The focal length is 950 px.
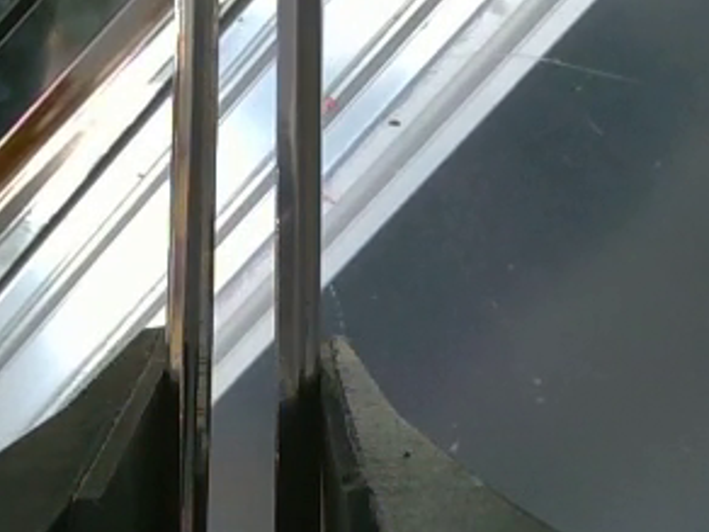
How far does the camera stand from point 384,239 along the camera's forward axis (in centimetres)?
34.1

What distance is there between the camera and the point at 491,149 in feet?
1.093

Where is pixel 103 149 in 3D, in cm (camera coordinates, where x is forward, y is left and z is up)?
(30.9, 8.4, 3.9)

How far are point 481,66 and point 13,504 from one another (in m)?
0.264

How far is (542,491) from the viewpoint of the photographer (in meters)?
0.406

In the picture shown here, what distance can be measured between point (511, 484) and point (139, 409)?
31.5 centimetres

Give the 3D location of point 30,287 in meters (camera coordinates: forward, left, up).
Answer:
(0.327, 0.114, -0.008)

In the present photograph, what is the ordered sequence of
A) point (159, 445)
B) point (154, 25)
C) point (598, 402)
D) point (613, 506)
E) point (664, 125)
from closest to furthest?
point (159, 445) < point (154, 25) < point (664, 125) < point (598, 402) < point (613, 506)

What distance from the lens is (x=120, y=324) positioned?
0.339 meters

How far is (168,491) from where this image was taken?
0.408 ft

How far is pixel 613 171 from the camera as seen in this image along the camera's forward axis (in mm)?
345

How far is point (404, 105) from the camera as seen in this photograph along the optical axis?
1.053 feet

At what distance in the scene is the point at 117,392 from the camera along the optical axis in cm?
11.4

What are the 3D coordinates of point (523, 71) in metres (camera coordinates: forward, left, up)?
(0.323, -0.057, 0.066)

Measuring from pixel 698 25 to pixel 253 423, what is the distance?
0.216 meters

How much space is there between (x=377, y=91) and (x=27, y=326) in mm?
149

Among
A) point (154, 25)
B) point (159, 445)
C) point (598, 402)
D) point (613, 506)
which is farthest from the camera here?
point (613, 506)

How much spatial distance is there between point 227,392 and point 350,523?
0.281 m

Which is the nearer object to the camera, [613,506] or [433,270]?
[433,270]

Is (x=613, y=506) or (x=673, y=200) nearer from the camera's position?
(x=673, y=200)

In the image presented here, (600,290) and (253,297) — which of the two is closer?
(253,297)

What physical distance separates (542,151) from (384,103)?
6.0 centimetres

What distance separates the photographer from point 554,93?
0.328m
